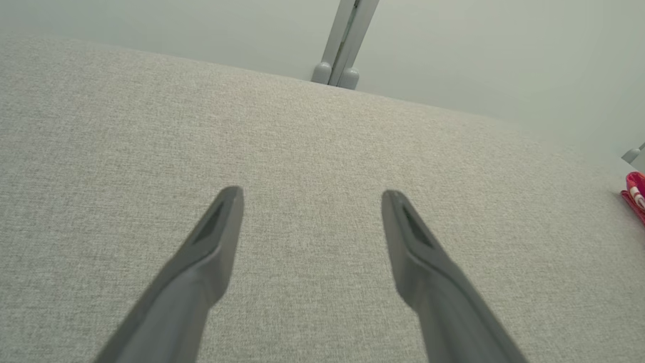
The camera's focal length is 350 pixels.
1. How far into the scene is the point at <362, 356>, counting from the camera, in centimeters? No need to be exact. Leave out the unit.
19
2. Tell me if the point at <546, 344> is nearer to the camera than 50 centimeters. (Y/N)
Y
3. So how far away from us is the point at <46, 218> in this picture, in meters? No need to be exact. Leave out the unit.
0.19
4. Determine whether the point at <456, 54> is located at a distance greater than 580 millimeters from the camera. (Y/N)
Y
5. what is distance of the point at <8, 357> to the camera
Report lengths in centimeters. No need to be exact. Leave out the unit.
14
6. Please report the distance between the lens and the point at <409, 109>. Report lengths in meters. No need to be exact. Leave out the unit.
0.45
